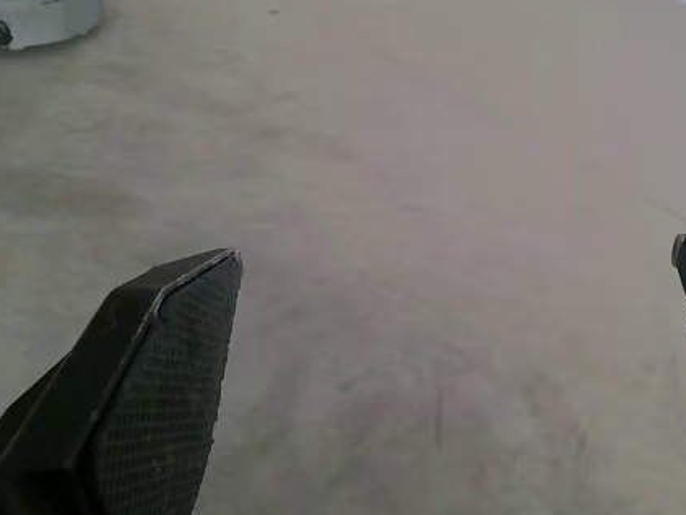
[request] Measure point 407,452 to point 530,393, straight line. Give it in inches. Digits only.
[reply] 1.8
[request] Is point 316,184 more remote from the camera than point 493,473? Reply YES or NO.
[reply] YES
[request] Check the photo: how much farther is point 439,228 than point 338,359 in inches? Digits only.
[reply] 2.2
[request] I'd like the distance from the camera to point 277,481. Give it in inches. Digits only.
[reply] 6.5
